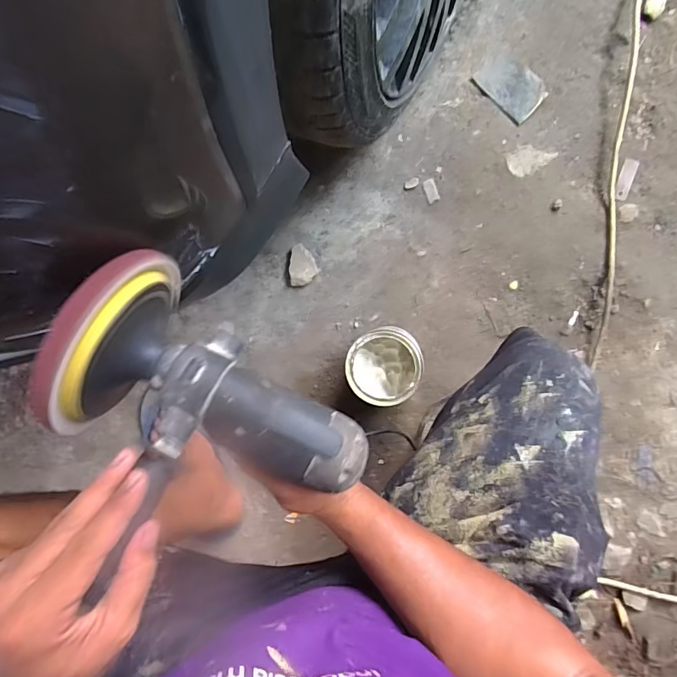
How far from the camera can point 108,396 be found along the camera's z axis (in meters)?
0.32

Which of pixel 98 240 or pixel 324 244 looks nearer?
pixel 98 240

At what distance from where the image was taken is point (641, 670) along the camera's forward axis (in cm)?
68.0

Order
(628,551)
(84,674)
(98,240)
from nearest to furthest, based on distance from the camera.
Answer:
(84,674) < (98,240) < (628,551)

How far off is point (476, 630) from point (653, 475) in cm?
52.2

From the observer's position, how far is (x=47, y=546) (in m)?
0.26

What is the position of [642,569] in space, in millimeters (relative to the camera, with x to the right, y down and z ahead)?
(472, 359, 691)

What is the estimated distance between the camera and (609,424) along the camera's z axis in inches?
28.22

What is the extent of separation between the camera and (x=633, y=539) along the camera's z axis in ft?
2.29

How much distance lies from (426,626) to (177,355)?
28.7 centimetres

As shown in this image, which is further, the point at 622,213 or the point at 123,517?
the point at 622,213

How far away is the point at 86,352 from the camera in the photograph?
0.27 metres

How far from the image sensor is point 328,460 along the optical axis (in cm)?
32.1

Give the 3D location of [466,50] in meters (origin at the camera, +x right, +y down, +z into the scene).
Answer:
(0.208, -0.470, 0.728)

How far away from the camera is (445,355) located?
739mm

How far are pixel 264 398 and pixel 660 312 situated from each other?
68.5 cm

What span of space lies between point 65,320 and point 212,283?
21.6 cm

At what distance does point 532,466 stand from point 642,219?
0.50 m

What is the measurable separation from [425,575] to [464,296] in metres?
0.47

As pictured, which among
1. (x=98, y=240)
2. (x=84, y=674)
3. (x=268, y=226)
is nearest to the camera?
(x=84, y=674)

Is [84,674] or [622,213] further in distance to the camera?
[622,213]

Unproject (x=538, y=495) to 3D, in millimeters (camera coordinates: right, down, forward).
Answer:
(190, 150, 424)

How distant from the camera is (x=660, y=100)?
70.2cm
